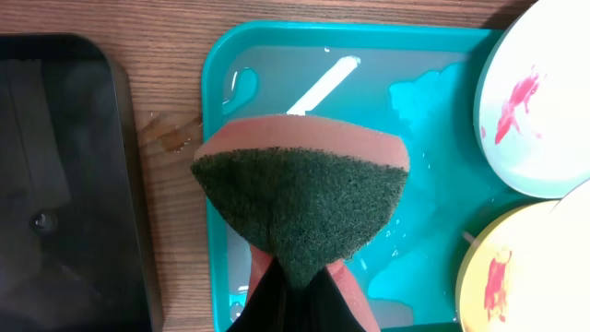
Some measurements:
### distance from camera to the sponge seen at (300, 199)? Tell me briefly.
73 mm from the camera.

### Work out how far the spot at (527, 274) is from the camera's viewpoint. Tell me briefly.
I'd estimate 307 mm.

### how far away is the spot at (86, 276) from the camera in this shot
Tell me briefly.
Approximately 263 mm.

